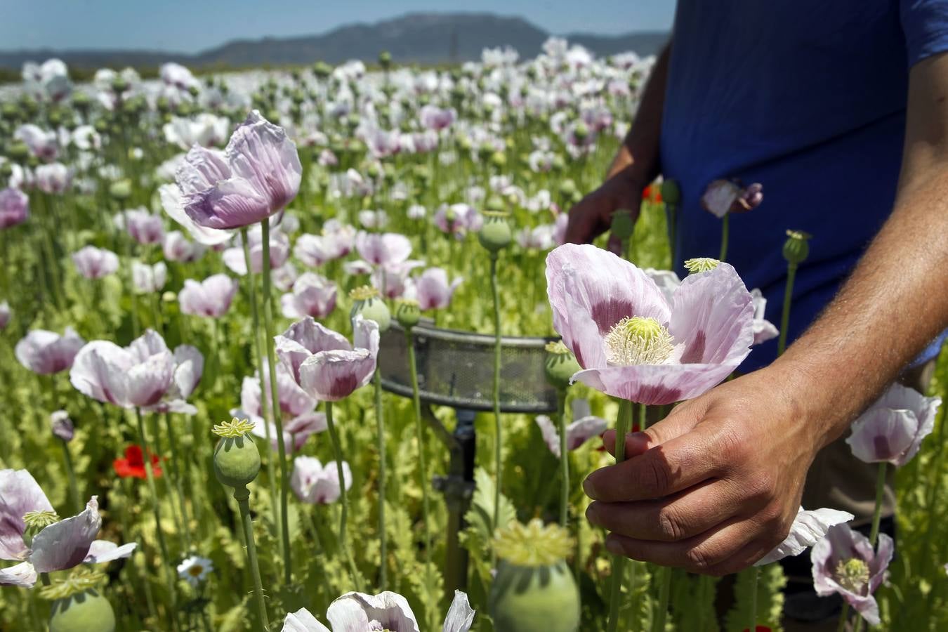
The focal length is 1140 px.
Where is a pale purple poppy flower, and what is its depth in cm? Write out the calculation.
Location: (647, 325)
Opposite edges: (550, 298), (749, 352)
Apparent size = √((749 − 550)² + (352 − 298)²) = 206 px
Actual size ≈ 10.2 cm
Depth = focal length × actual size ÷ apparent size = 1140 × 10.2 ÷ 206 = 56.4 cm
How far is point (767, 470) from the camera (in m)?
0.569
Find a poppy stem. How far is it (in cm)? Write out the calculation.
Location: (277, 406)
Opposite edges: (265, 219), (288, 583)
Apparent size = √((288 − 265)² + (583 − 219)²) = 365 px
Actual size ≈ 24.0 cm
Depth = focal length × actual size ÷ apparent size = 1140 × 24.0 ÷ 365 = 75.0 cm
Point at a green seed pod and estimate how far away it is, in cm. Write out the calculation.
Location: (235, 454)
Opposite edges: (233, 419), (238, 487)
Apparent size = √((238 − 233)² + (487 − 419)²) = 68 px
Actual size ≈ 3.8 cm
Depth = focal length × actual size ÷ apparent size = 1140 × 3.8 ÷ 68 = 63.7 cm
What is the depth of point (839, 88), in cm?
96.9
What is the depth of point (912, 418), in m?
0.818
